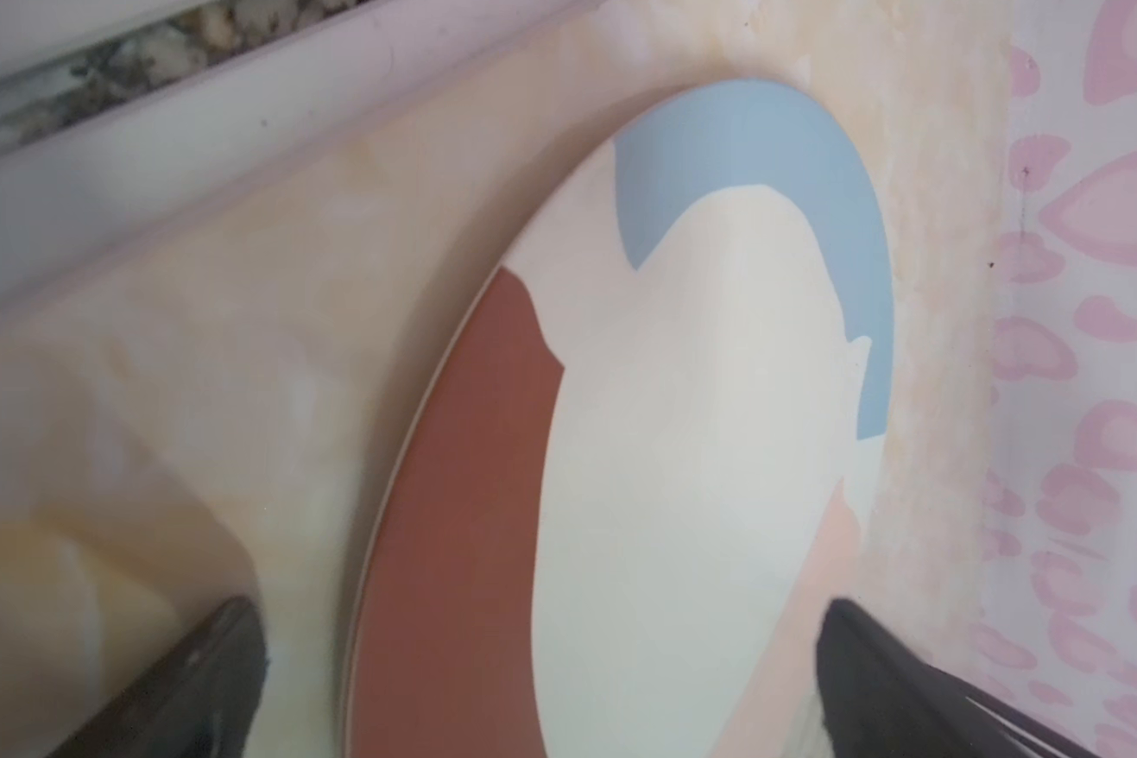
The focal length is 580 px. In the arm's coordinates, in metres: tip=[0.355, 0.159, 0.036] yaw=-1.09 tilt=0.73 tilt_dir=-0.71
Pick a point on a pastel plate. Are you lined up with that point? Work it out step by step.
Pastel plate: at (615, 551)
Going straight down, the gripper lands at: (436, 551)
Error right in the picture ≈ 0.055 m
Error up in the picture ≈ -0.024 m
Picture right, in the arm's axes = (cos(yaw), sin(yaw)) = (cos(-1.09), sin(-1.09)) = (0.462, -0.887)
Picture up, in the arm's axes = (-sin(yaw), cos(yaw)) = (0.887, 0.462)
Move = error right × picture right + error up × picture up = 0.055 × (0.462, -0.887) + (-0.024) × (0.887, 0.462) = (0.004, -0.060) m
Goal = tip + move = (0.355, 0.159) + (0.004, -0.060) = (0.359, 0.099) m
Length of the move = √(0.004² + (-0.060)²) = 0.060 m
Lined up (within 0.02 m)? 0.060 ≥ 0.02, so no
